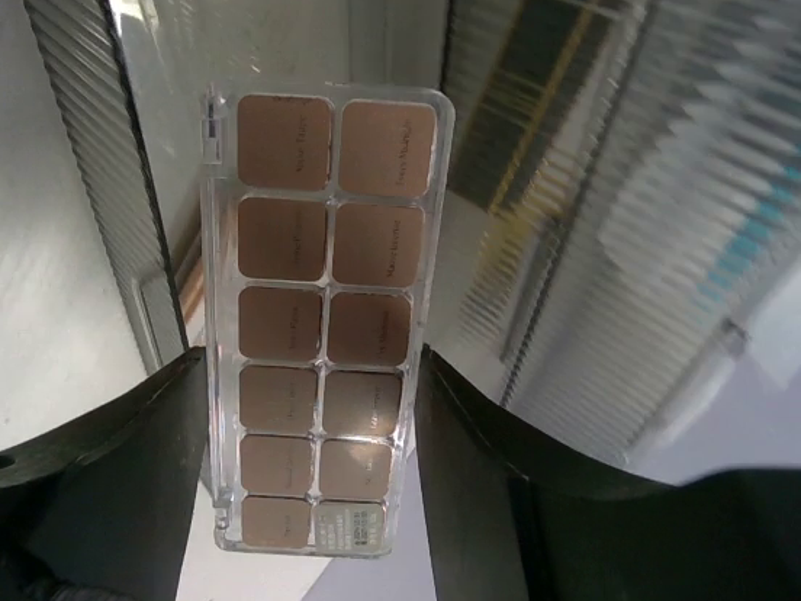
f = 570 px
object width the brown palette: 4.7 centimeters
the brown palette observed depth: 12.8 centimeters
